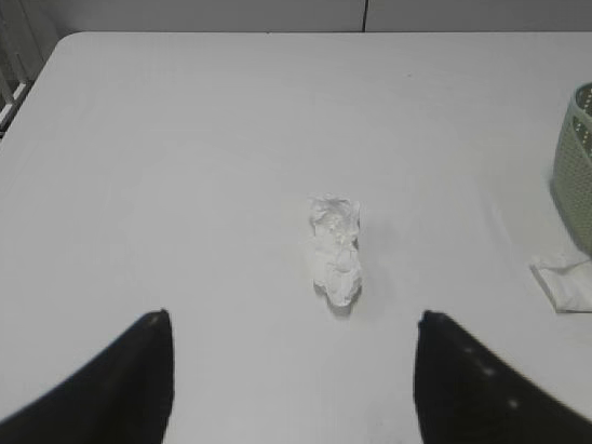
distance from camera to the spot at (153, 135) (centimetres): 54.5
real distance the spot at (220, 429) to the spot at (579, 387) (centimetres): 24.7
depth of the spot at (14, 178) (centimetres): 49.7
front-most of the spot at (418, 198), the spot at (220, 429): spot at (220, 429)
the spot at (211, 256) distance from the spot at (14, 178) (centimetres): 21.4
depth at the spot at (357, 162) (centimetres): 52.7
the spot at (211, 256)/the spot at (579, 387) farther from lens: spot at (211, 256)
